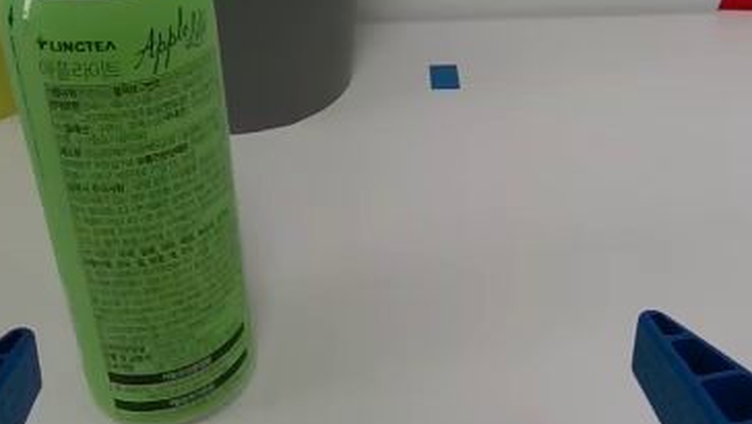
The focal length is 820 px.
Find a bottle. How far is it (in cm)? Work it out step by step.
Position in the image: (112, 54)
Edges: (23, 127), (224, 99)
Apparent size = √((224 − 23)² + (127 − 99)²) = 203 px
Real size ≈ 5.9 cm
Distance = focal length × real size ÷ apparent size = 820 × 5.9 ÷ 203 = 23.8 cm
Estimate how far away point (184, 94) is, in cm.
23.5
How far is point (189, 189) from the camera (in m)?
0.248
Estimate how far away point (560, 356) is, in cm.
31.1
